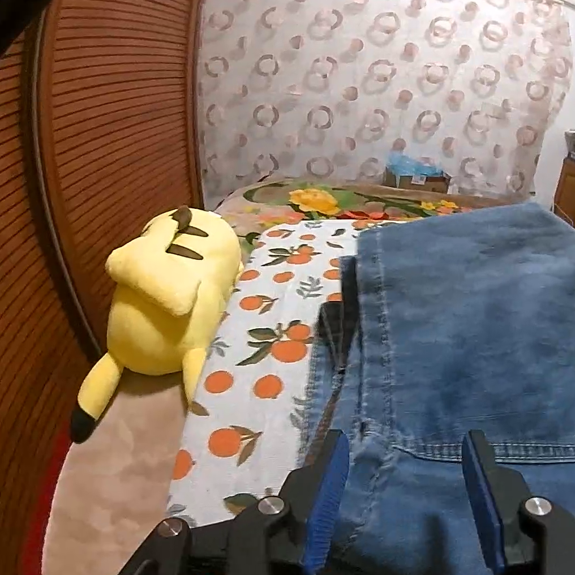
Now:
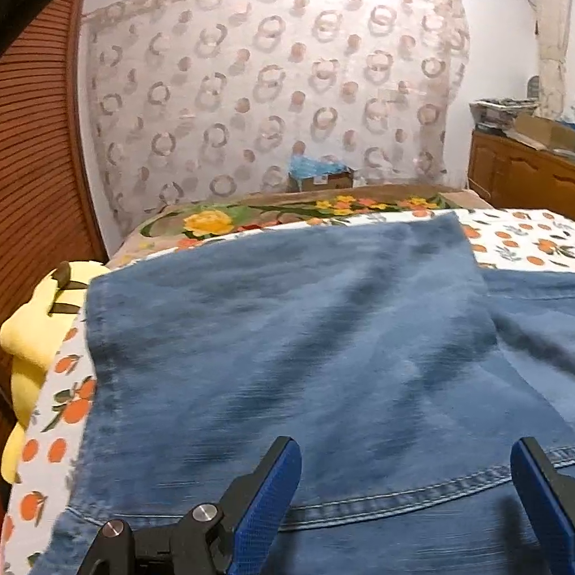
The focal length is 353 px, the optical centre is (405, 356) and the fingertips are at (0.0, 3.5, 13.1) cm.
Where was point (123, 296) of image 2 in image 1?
[398, 243]
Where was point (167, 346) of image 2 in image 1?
[447, 285]
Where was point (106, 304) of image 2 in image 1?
[381, 247]
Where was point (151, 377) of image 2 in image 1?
[430, 311]
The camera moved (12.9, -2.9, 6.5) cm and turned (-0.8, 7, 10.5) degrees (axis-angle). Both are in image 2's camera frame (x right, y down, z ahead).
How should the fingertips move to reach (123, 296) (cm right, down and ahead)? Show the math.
In image 1: (398, 243)
Lens distortion: too large to triangulate
Estimated depth ≈ 15.6 cm
Right of the camera ≈ -16.7 cm
Down from the camera ≈ -3.5 cm
Offset = (right, down, depth) - fingertips = (-16.7, -3.5, 15.6) - (0.0, 3.5, 13.1) = (-16.7, -7.0, 2.5) cm
Between the fingers? no
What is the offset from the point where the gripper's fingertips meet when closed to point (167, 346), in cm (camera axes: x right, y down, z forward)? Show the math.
In image 1: (447, 285)
Lens distortion: too large to triangulate
Estimated depth ≈ 16.4 cm
Right of the camera ≈ -13.3 cm
Down from the camera ≈ -0.5 cm
Offset = (right, down, depth) - fingertips = (-13.3, -0.5, 16.4) - (0.0, 3.5, 13.1) = (-13.3, -4.0, 3.3) cm
Between the fingers? no
